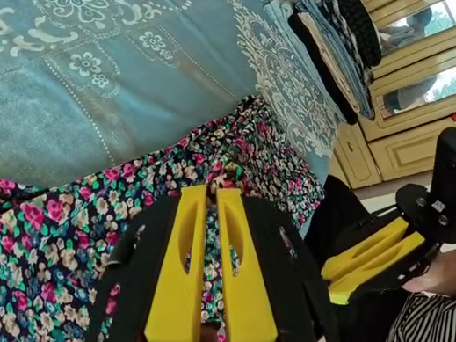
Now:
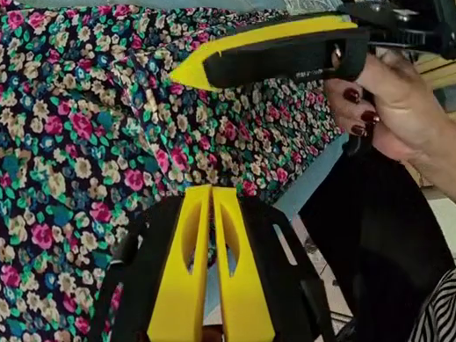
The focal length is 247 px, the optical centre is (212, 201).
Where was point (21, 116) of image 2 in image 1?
[83, 308]
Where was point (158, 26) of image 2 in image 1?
[162, 173]
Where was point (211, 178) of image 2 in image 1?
hidden
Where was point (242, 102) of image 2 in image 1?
hidden
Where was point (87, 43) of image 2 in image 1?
[107, 215]
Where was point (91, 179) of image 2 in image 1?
hidden
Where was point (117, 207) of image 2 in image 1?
out of view
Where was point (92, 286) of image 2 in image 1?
out of view
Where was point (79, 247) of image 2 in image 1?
out of view
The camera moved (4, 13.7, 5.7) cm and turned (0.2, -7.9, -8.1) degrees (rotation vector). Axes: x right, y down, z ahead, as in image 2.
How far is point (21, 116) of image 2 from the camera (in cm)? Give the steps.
Same point in image 1: (83, 308)
Lens distortion: too large to triangulate
Depth by eye ≈ 13.8 cm
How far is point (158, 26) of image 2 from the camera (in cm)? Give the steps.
Same point in image 1: (162, 173)
Lens distortion: too large to triangulate
Depth by eye ≈ 20.3 cm
